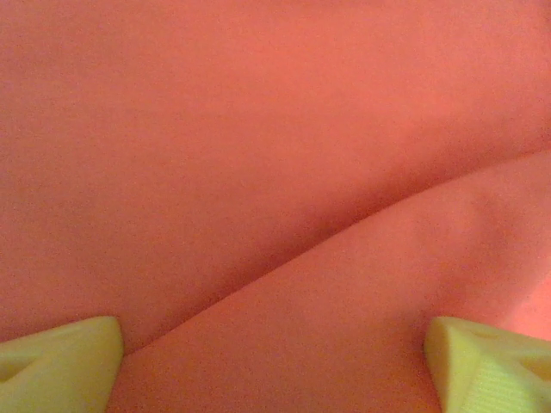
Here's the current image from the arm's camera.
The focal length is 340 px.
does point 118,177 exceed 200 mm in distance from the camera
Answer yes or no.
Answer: No
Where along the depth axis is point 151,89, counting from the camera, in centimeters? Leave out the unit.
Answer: 9.1
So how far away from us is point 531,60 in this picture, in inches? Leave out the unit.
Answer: 5.5
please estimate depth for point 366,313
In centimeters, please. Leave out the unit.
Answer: 9.9
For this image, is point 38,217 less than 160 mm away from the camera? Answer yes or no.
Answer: Yes
